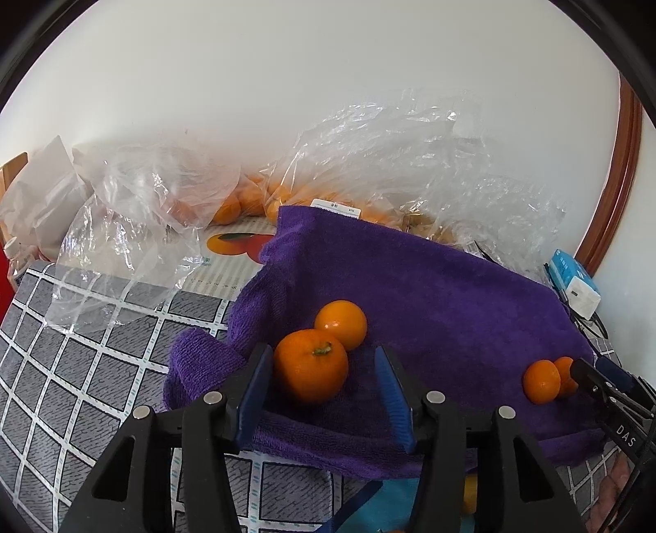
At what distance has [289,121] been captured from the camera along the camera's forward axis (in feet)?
0.96

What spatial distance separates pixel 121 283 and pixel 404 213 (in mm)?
315

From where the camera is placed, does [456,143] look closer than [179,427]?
No

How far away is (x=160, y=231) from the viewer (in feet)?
0.59

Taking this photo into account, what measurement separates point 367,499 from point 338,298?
0.15m

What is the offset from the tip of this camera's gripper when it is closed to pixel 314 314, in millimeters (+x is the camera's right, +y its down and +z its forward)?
(-6, -13, 54)

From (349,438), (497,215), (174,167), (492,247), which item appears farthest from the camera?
(497,215)

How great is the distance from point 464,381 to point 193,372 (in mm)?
176

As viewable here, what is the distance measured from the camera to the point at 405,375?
0.09m

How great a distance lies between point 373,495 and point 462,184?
0.35m

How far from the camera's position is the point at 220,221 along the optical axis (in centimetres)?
26.5

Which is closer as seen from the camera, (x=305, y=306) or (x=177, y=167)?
(x=305, y=306)

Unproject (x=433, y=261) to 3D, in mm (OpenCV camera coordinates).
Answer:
(114, -24, 243)

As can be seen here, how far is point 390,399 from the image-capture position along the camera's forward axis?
0.285ft

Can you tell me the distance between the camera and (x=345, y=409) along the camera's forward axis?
13.3 cm

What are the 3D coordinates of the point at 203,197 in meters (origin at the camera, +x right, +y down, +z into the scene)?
(-0.110, -0.081, 0.204)

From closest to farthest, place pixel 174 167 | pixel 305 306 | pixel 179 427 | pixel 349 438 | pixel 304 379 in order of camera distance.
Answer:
pixel 179 427 < pixel 349 438 < pixel 304 379 < pixel 305 306 < pixel 174 167

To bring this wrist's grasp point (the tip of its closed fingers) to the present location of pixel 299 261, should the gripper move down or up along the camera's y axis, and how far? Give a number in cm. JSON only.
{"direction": "up", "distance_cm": 5.2}

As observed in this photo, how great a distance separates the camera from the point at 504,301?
239 millimetres

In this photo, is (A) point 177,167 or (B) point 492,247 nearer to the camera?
(A) point 177,167

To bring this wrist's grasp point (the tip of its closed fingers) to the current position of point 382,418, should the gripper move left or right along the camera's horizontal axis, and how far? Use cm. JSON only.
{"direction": "right", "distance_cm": 3.5}

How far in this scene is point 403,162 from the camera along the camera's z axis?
28.8 centimetres

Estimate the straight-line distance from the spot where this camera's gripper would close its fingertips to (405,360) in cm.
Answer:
7.0

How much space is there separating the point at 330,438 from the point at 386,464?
0.03 metres

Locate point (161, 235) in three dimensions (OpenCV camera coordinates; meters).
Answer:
(-0.138, -0.041, 0.179)

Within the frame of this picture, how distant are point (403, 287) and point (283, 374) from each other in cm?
15.0

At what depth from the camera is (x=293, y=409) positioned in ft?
0.41
